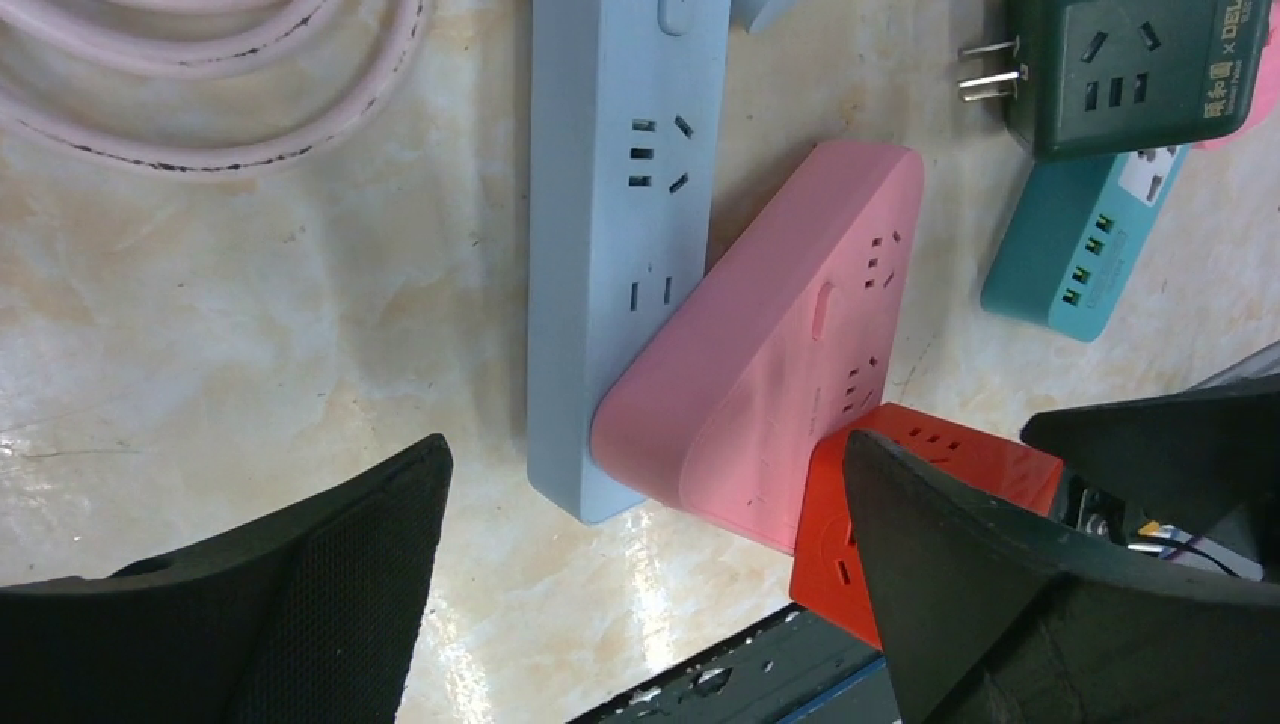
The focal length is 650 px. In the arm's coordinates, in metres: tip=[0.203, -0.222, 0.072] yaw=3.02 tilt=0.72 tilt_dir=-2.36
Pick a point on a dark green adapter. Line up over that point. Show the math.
Dark green adapter: at (1131, 76)
Going straight down, the gripper lands at: (629, 429)
Gap right in the picture: about 0.166 m
Gap up in the picture: about 0.087 m
Picture right, in the arm's axes = (cos(yaw), sin(yaw)) = (cos(3.02), sin(3.02)) = (-0.993, 0.121)
Picture up, in the arm's axes = (-sin(yaw), cos(yaw)) = (-0.121, -0.993)
Move = gap right * picture right + gap up * picture up = 0.166 * (-0.993, 0.121) + 0.087 * (-0.121, -0.993) = (-0.175, -0.066) m
Target = tip + move = (0.203, -0.222) + (-0.175, -0.066) = (0.028, -0.288) m
Distance to move = sqrt((-0.175)^2 + (-0.066)^2) = 0.187 m
Lined up already (within 0.02 m)? 0.187 >= 0.02, so no
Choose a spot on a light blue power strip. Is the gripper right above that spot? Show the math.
Light blue power strip: at (1090, 202)
Going straight down, the gripper lands at: (629, 429)
Gap right in the picture: about 0.212 m
Gap up in the picture: about 0.045 m
Picture right, in the arm's axes = (cos(yaw), sin(yaw)) = (cos(3.02), sin(3.02)) = (-0.993, 0.121)
Picture up, in the arm's axes = (-sin(yaw), cos(yaw)) = (-0.121, -0.993)
Move = gap right * picture right + gap up * picture up = 0.212 * (-0.993, 0.121) + 0.045 * (-0.121, -0.993) = (-0.216, -0.019) m
Target = tip + move = (0.203, -0.222) + (-0.216, -0.019) = (-0.013, -0.241) m
Distance to move = sqrt((-0.216)^2 + (-0.019)^2) = 0.217 m
Lined up (within 0.02 m)? 0.217 >= 0.02, so no
